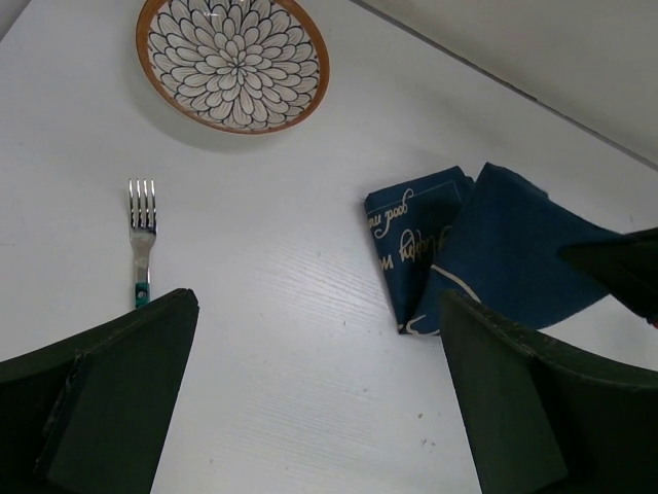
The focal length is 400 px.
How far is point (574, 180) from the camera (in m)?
0.60
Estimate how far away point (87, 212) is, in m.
0.38
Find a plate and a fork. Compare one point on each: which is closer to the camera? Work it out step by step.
Plate: at (241, 66), depth ≈ 45.7 cm
Fork: at (142, 203), depth ≈ 39.3 cm
Depths: 39.3 < 45.7
Closer to the camera: fork
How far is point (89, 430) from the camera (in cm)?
8.5
